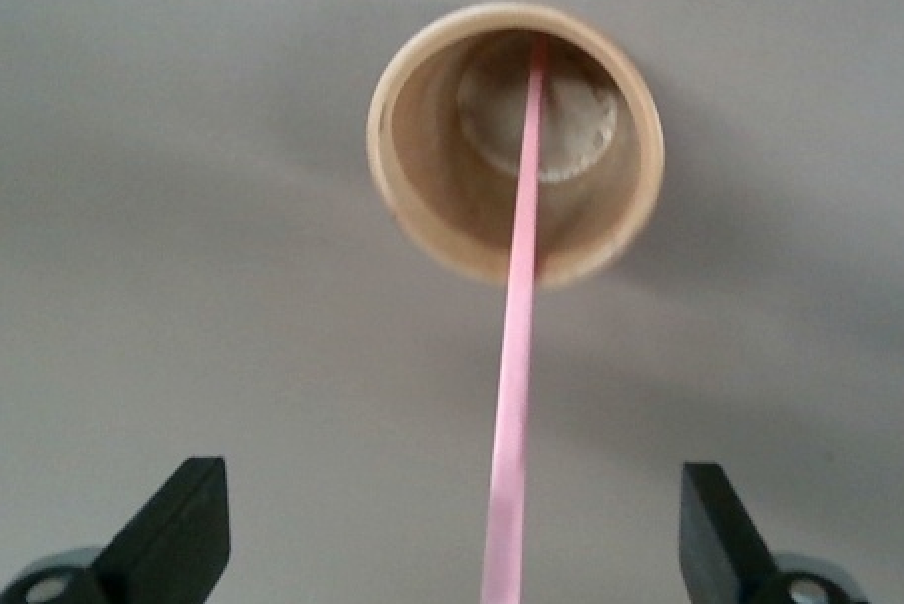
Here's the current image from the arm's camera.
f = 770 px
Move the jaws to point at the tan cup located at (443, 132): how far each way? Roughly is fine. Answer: left: 1cm; up: 7cm
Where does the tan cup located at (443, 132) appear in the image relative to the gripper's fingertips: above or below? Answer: above
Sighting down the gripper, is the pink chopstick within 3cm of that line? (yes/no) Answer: yes
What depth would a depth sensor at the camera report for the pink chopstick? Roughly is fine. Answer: 17cm
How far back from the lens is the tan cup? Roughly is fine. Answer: 28cm
